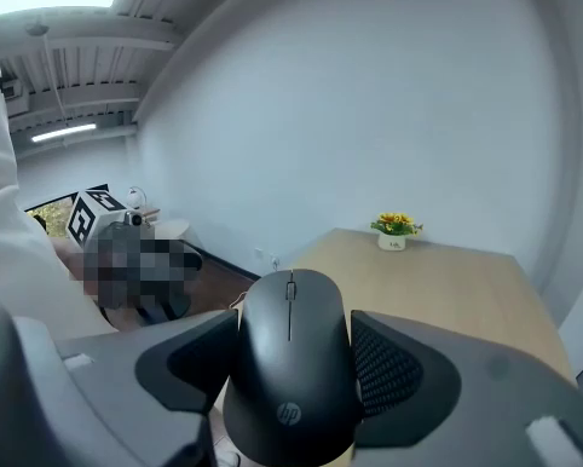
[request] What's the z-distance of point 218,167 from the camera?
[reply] 1.557 m.
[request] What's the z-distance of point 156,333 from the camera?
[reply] 0.055 m.
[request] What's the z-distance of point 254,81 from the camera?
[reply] 1.045 m.
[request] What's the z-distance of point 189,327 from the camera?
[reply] 0.065 m.
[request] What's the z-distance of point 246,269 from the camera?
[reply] 1.868 m.
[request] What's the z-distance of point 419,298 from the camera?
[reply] 0.486 m.
